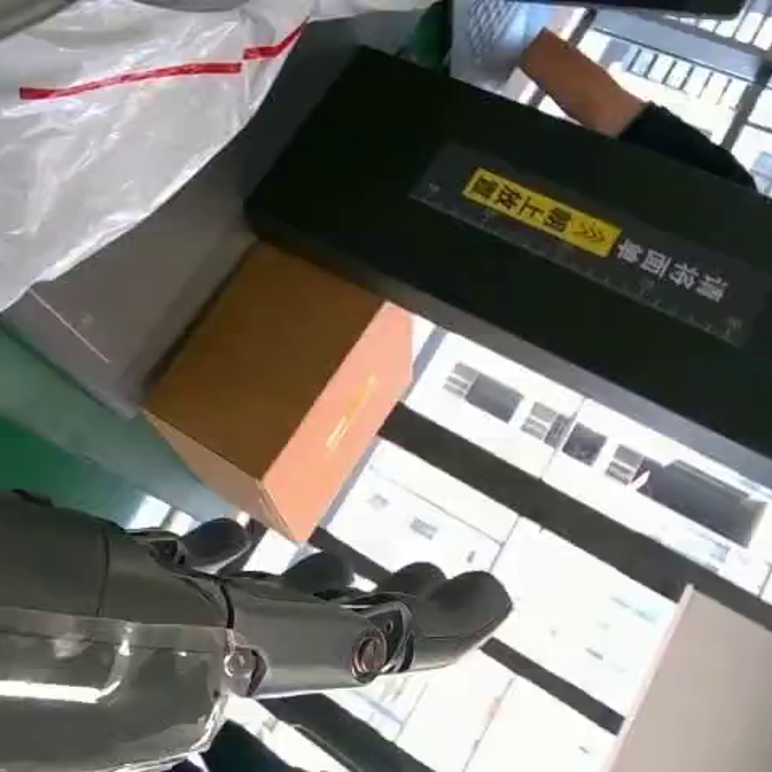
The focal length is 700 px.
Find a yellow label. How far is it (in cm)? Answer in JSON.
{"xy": [489, 188], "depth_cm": 42.7}
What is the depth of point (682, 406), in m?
0.373
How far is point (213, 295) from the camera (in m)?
0.479
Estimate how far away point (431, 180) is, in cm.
43.4
